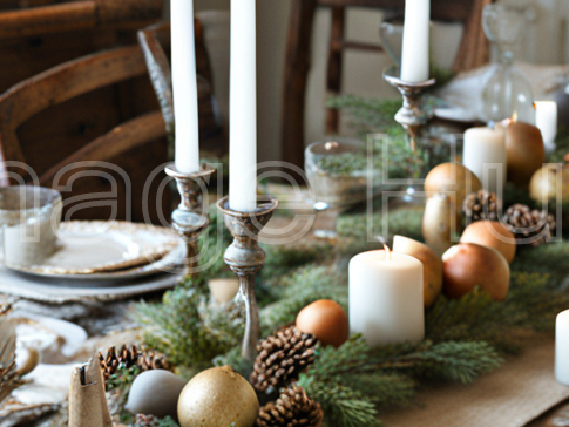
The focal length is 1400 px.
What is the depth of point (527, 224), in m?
1.648
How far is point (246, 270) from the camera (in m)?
1.187
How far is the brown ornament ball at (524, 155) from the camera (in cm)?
178.3
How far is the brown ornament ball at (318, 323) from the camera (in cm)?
136.1
